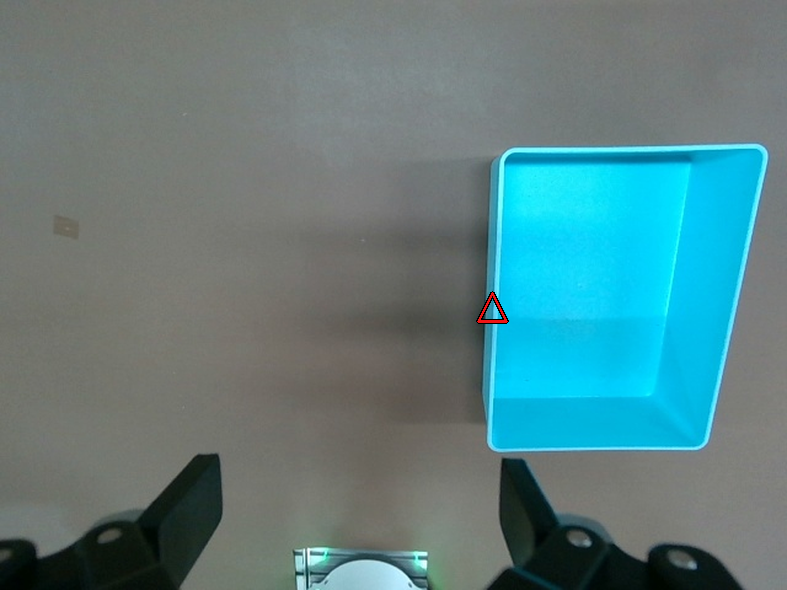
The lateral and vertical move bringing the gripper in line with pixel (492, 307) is 11 cm right and 1 cm up.
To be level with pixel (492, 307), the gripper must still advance 32 cm.
